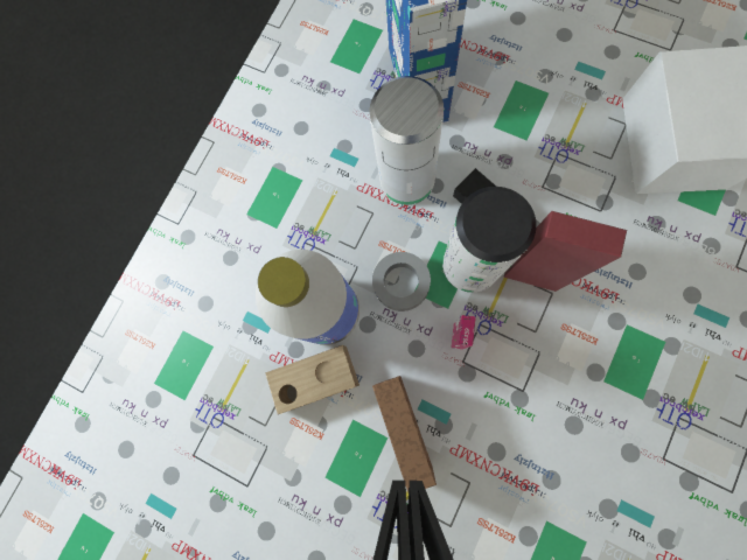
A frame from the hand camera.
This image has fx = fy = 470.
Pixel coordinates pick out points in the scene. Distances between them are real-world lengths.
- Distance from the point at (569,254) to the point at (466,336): 94 mm
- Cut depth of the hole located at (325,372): 3 mm
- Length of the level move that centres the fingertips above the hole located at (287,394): 104 mm
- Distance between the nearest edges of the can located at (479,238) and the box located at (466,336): 30 mm
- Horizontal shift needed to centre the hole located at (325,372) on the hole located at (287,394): 38 mm
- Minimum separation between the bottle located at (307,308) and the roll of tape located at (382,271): 17 mm
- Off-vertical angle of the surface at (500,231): 90°
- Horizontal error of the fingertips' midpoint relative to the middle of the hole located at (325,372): 77 mm
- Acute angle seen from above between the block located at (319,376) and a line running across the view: 19°
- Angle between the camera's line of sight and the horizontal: 78°
